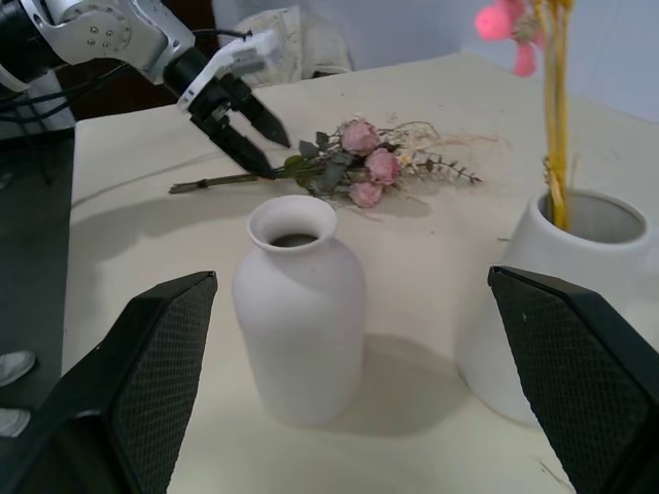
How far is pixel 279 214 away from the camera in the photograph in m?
0.219

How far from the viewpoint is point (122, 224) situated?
44.0 cm

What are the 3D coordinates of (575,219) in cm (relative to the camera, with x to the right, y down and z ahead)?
(13.8, -1.4, 22.1)

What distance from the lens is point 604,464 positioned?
63 millimetres

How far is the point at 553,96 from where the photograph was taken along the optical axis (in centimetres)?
20.1

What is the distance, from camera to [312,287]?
0.657ft

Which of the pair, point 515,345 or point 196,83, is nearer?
point 515,345

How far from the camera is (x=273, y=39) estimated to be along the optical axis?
0.366 metres

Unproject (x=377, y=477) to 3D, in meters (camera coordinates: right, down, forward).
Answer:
(0.032, 0.136, 0.237)

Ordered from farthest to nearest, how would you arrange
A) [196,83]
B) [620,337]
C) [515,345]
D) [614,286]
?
[196,83]
[614,286]
[515,345]
[620,337]

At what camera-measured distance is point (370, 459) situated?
24.5 cm

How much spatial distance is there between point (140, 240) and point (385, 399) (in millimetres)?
293

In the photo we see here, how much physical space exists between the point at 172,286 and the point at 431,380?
0.797 feet

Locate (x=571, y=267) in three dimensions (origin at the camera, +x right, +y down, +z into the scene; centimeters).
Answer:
(11.8, 1.0, 19.2)

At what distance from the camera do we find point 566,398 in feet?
0.236

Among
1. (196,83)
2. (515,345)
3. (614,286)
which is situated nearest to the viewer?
(515,345)

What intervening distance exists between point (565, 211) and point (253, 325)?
0.176 m

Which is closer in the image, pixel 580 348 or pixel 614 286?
pixel 580 348

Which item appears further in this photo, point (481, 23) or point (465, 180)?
point (465, 180)

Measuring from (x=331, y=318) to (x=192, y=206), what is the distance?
1.012 ft

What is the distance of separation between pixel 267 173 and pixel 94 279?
20.0 cm

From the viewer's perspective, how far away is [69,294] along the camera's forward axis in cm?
36.1
